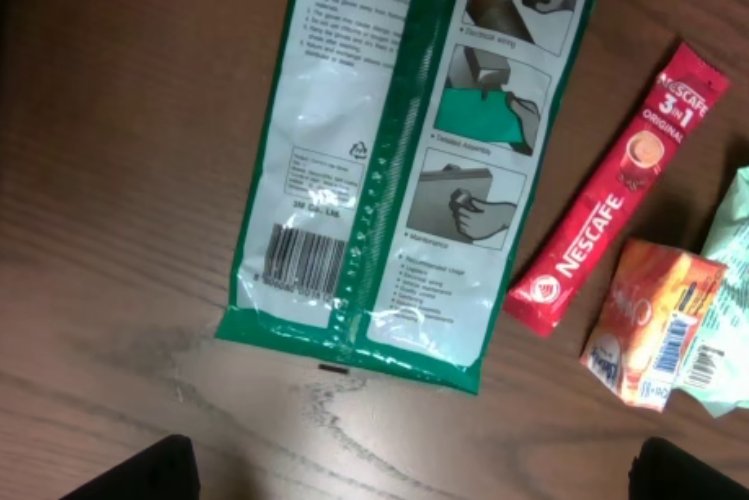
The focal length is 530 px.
Operator: would 8cm of forward travel leave the gripper short of the red Nescafe stick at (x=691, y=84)
Return a boolean.
Robot: True
Operator: Checking alignment with the red Nescafe stick: does the arm go left or right? Reply in plain English.
Robot: To line up with the red Nescafe stick, the gripper must shift right.
Operator: In this camera frame, is the red Nescafe stick above or below where the gripper is pointing, i.e. should it move up or down? Reply in plain English.
Robot: From the wrist cam's viewpoint, getting the tool on the red Nescafe stick means going up.
